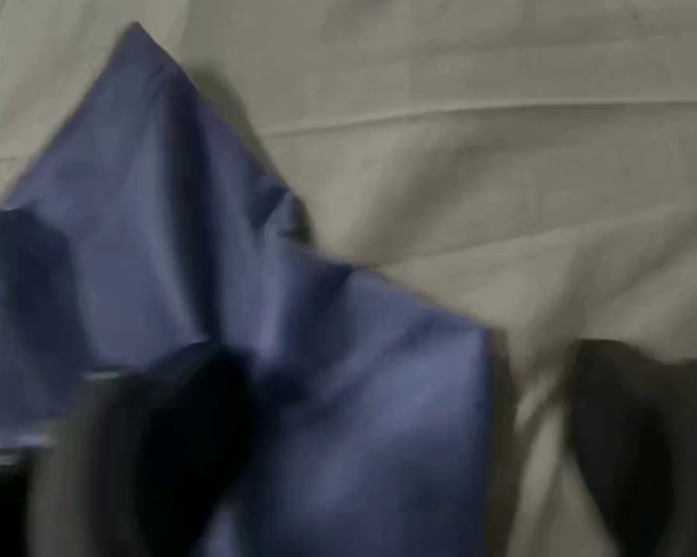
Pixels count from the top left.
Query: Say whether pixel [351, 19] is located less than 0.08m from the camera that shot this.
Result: No
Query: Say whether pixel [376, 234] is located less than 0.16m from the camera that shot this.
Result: Yes
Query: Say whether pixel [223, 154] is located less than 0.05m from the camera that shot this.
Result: No
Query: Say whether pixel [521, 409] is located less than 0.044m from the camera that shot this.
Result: No
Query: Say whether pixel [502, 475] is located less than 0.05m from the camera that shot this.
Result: No
